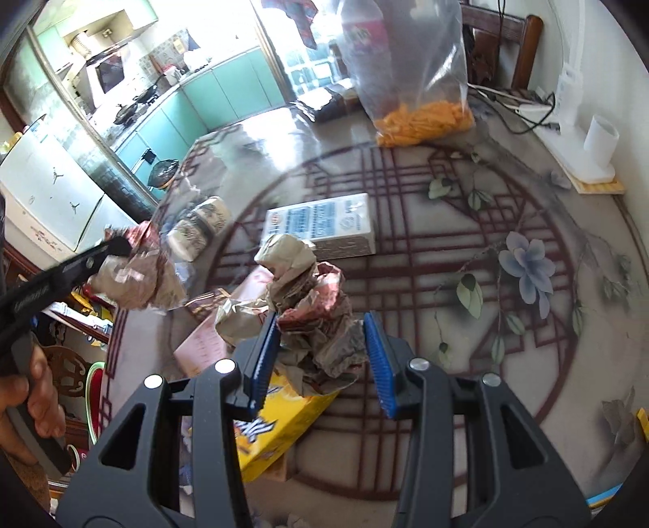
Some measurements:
Query: For the spot at (237,61) and the spot at (139,204), which is farther from the camera? Answer in a sentence.
Result: My answer is the spot at (237,61).
Query: From the spot at (411,319), how far is the spot at (128,144)? Use mm. Tell me briefly.
Result: 2219 mm or so.
Query: Who is nearer to the camera, the spot at (312,331) or the spot at (411,319)? Answer in a sentence.
Result: The spot at (312,331) is the nearer one.
Query: What's the camera's distance to the spot at (128,144)? Use mm. Tell me briefly.
Result: About 1389 mm.
Query: Compute the depth of the spot at (305,386) in camera coordinates. Use mm. Answer in a sentence.
Result: I'd estimate 114 mm.
